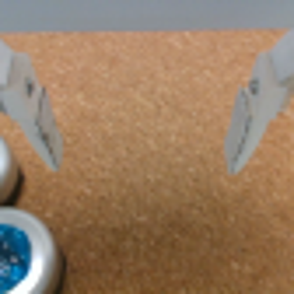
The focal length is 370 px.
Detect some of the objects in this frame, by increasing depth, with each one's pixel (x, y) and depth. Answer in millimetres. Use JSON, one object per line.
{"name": "round silver metal container", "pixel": [47, 264], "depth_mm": 213}
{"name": "round silver metal container", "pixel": [8, 169], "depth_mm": 246}

